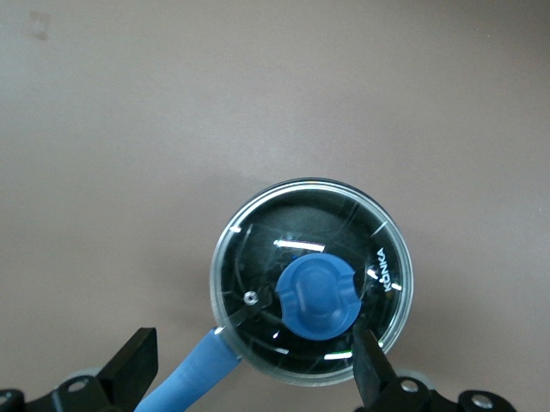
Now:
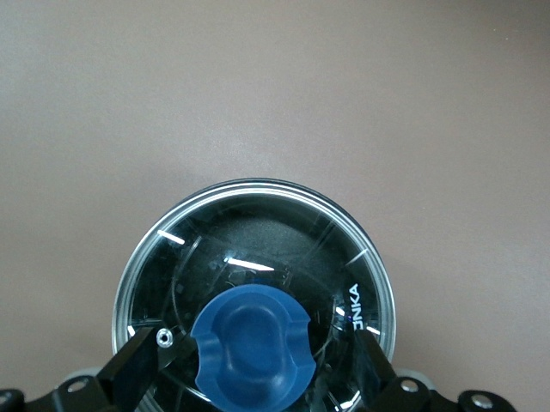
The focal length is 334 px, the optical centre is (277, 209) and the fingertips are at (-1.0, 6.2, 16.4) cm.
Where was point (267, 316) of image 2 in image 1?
[325, 272]
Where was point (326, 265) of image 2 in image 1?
[356, 237]
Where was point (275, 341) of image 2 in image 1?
[332, 288]
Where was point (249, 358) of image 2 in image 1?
[316, 301]
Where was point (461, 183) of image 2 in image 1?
[457, 161]
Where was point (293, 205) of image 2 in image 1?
[327, 195]
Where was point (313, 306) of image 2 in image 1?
[354, 265]
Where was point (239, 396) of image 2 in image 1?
[312, 326]
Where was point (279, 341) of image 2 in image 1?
[335, 288]
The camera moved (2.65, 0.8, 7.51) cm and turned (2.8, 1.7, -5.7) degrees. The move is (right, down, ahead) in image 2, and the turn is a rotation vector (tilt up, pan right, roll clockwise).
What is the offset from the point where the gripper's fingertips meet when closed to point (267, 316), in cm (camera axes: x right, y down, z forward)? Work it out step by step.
Match in image 1: (325, 272)
Lens distortion: small
Corrected for the turn = (325, 272) rotated by (-2.8, -1.7, 5.7) degrees = (308, 293)
Shift in x = 308 − 267 = 41 px
Pixels from centre = 308 − 277 = 31 px
Depth = (focal length × move right − pixels from centre × move ahead) ÷ shift = (334 × 2.65 − 31 × 7.51) ÷ 41 = (885.1 − 232.81) ÷ 41 = 652.29 ÷ 41 = 15.9 cm
Right of the camera = (x − centre x) × depth ÷ focal length = (267 − 277) × 15.9 ÷ 334 = -0.5 cm
Down from the camera = (y − centre y) × depth ÷ focal length = (316 − 209) × 15.9 ÷ 334 = 5.1 cm
From the fingertips = (right, down, depth) − fingertips = (-0.5, 5.1, 15.9) − (-1.0, 6.2, 16.4) = (0.5, -1.1, -0.5) cm
Between the fingers? maybe
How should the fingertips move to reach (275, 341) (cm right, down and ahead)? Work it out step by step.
Match in image 1: (332, 288)
Lens distortion: small
Corrected for the turn = (332, 288) rotated by (-2.8, -1.7, 5.7) degrees = (314, 310)
Shift in x = 314 − 275 = 39 px
Pixels from centre = 314 − 277 = 37 px
Depth = (focal length × move right − pixels from centre × move ahead) ÷ shift = (334 × 2.65 − 37 × 7.51) ÷ 39 = (885.1 − 277.87) ÷ 39 = 607.23 ÷ 39 = 15.6 cm
Right of the camera = (x − centre x) × depth ÷ focal length = (275 − 277) × 15.6 ÷ 334 = -0.1 cm
Down from the camera = (y − centre y) × depth ÷ focal length = (341 − 209) × 15.6 ÷ 334 = 6.2 cm
From the fingertips = (right, down, depth) − fingertips = (-0.1, 6.2, 15.6) − (-1.0, 6.2, 16.4) = (0.9, 0.0, -0.8) cm
Between the fingers? yes
